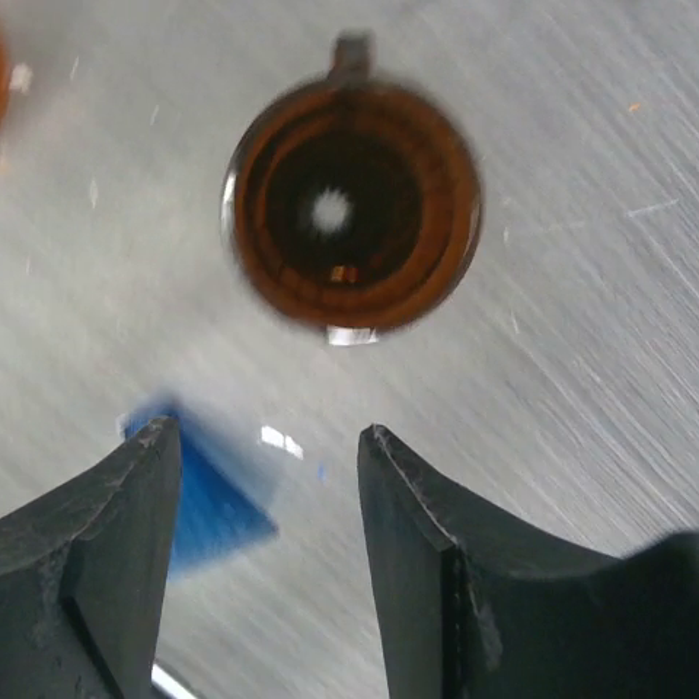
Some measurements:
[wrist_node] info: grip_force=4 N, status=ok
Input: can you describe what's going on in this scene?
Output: two dark gripper fingers reach in from the bottom of the view over a scuffed, shiny grey surface. a round, glossy brown object with a small tab or handle sits near the top, and a blue pointed object is partly hidden behind the left finger. a bit of something orange also peeks in at the left edge.
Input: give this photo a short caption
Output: gripper above a scratched metal surface
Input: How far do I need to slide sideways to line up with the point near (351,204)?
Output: right 41 millimetres
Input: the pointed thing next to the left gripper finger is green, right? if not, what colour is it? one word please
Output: blue
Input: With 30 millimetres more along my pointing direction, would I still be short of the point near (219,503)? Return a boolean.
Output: true
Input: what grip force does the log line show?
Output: the log shows a grip force of 4 N.
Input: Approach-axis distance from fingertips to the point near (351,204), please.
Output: 191 millimetres
